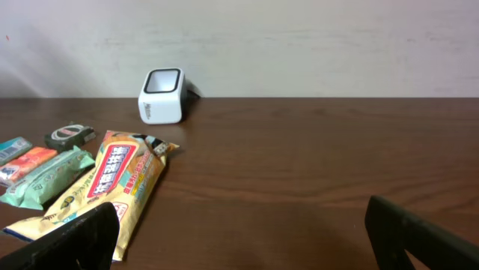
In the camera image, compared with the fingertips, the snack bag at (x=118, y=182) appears higher.
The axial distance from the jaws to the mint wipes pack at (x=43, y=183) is 19.2 cm.
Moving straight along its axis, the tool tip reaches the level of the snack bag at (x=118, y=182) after 17.7 cm.
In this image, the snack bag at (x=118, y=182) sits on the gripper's left.
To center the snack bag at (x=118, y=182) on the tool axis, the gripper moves 14.9 cm left and 11.0 cm down.
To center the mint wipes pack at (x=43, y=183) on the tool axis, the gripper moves 26.1 cm left and 12.3 cm down.
